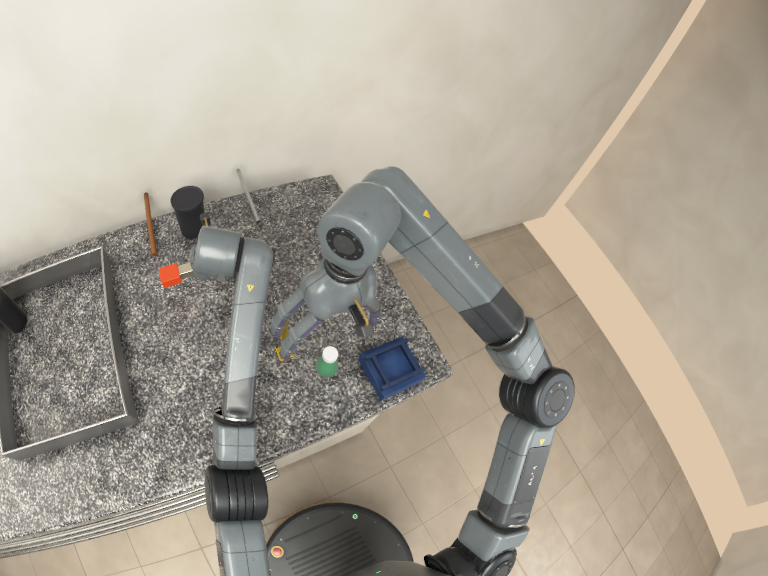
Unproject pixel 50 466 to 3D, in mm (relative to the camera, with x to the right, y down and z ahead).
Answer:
(-769, 412, 552)

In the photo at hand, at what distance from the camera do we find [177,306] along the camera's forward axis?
85.9 cm

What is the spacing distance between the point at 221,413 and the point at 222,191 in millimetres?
840

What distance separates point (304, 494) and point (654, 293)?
9.728 feet

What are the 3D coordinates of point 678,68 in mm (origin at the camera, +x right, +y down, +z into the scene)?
(2111, -1574, 1774)

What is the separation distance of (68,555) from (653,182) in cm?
430.2

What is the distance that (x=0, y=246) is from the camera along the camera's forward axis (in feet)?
2.480

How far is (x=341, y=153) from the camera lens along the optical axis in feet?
4.357

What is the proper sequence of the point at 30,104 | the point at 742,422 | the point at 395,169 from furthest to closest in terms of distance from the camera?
the point at 742,422 > the point at 30,104 > the point at 395,169

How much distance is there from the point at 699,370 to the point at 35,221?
13.432 ft

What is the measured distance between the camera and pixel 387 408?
0.875m

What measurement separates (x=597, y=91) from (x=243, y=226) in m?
2.013

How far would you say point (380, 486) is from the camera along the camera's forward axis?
5.150 ft

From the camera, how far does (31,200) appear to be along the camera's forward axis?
0.742m

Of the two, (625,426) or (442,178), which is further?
(625,426)

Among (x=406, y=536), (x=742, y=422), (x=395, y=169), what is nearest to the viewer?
(x=395, y=169)

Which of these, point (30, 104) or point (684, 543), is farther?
point (684, 543)

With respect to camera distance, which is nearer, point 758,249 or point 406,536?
point 406,536

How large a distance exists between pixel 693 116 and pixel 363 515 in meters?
3.150

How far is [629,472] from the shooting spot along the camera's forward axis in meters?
1.854

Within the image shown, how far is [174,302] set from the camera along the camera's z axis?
86.3 cm

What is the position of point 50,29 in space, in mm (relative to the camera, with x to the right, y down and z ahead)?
(-743, -576, 451)

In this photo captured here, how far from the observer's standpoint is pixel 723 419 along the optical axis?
2106 mm
